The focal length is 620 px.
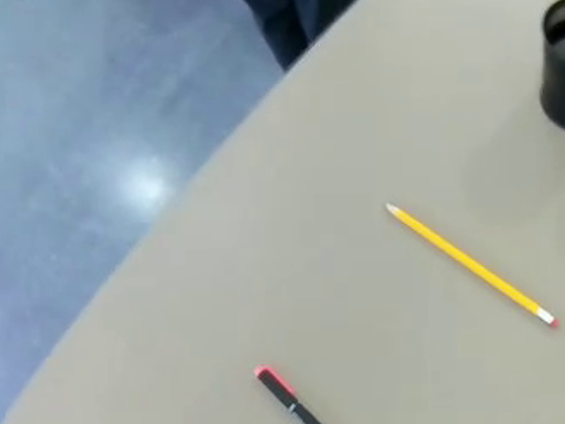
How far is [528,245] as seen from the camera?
494mm

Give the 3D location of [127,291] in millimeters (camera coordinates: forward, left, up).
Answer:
(615, 158, -78)

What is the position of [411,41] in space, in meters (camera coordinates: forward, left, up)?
(0.623, -0.131, 0.180)

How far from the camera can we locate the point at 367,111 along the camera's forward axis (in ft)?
1.982

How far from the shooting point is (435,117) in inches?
22.69

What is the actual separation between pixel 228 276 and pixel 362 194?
14.6cm

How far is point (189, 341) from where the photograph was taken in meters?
0.566

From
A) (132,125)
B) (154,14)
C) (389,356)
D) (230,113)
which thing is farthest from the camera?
(154,14)

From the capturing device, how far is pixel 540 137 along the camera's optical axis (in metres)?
0.531

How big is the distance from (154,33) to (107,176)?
60.4 centimetres

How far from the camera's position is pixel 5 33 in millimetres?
2688

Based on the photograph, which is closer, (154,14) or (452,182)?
(452,182)

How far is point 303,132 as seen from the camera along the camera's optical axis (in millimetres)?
620

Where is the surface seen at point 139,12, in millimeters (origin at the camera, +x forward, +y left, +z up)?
(2340, 572, 792)

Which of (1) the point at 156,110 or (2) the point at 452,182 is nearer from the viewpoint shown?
(2) the point at 452,182

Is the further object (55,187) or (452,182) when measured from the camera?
(55,187)

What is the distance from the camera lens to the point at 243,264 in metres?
0.581

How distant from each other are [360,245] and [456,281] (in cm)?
9.2

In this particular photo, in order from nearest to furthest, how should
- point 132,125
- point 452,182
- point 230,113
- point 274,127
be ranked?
point 452,182, point 274,127, point 230,113, point 132,125

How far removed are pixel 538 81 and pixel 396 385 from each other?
31.9 centimetres

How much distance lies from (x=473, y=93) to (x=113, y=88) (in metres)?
1.846

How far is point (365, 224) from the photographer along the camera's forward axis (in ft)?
1.816

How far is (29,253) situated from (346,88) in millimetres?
1701
